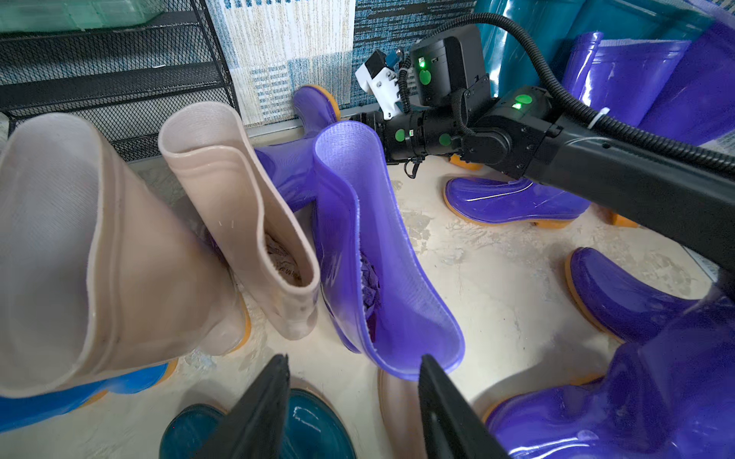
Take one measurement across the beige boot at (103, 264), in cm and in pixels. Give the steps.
Actual size ≈ 16.0 cm
Opposite edges: (70, 115), (127, 372)
Size in pixels = √((127 - 70)² + (372 - 115)²) = 263 px
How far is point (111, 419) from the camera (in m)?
0.314
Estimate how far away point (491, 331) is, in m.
0.394
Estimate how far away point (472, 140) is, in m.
0.266
